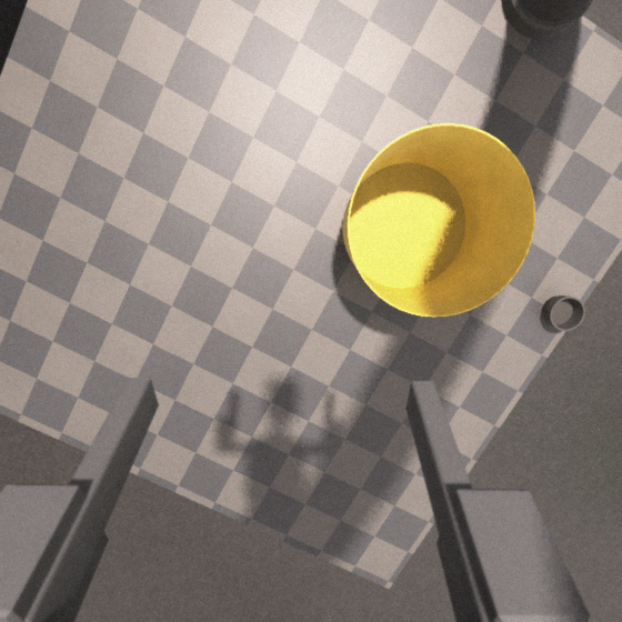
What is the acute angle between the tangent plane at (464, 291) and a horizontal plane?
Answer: 86°
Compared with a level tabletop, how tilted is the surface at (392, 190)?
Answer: 0°
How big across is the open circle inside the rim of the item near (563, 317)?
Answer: 0.04 m
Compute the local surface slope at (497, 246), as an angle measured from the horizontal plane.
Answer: 86°
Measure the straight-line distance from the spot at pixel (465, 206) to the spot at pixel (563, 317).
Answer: 0.18 m
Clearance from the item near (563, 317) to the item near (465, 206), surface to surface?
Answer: 0.12 m
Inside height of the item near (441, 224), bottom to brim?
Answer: 0.12 m
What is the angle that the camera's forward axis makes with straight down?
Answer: 11°
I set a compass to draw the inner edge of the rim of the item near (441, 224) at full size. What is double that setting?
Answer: 0.16 m
